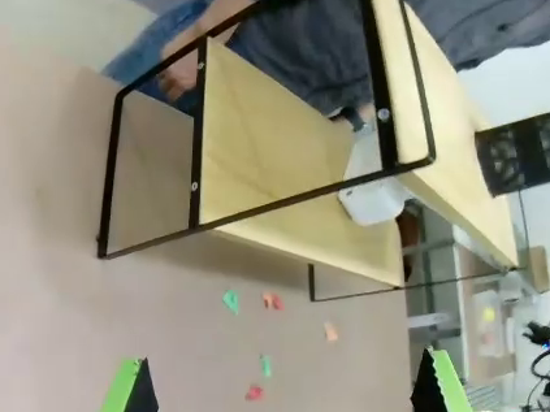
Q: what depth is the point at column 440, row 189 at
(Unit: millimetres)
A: 330 millimetres
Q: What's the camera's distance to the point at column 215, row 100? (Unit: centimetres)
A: 44.0 centimetres
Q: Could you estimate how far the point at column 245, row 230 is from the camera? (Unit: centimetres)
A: 43.0 centimetres
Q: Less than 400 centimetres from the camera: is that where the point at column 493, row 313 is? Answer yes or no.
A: yes
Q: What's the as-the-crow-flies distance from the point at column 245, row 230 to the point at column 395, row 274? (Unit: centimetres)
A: 33.1 centimetres
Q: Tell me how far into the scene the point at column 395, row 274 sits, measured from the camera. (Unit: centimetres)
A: 67.7 centimetres
